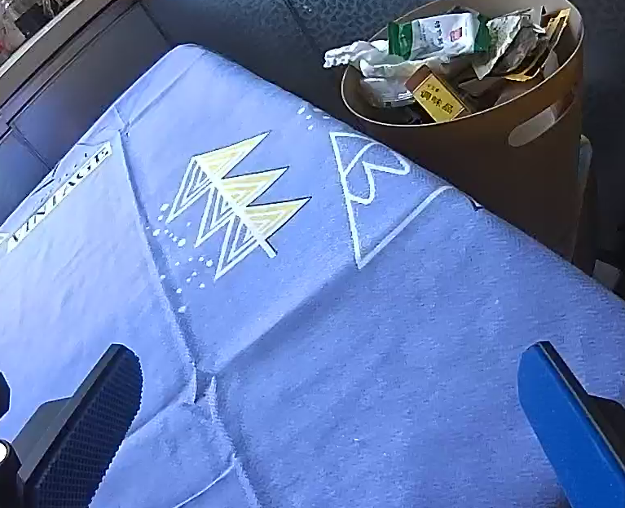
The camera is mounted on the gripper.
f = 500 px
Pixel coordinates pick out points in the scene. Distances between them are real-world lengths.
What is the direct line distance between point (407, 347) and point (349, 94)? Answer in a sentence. Measured point to point, point (407, 347) and point (349, 94) are 26.0 cm apart.
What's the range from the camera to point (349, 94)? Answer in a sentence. The camera sees point (349, 94) at a depth of 40.3 cm.
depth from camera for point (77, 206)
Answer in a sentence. Point (77, 206) lies at roughly 44.9 cm from the camera.
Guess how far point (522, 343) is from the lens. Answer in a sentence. In this image, the depth of point (522, 343) is roughly 18.4 cm.
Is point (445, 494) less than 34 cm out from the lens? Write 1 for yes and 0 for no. 1
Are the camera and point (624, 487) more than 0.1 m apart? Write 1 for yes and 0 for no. 0
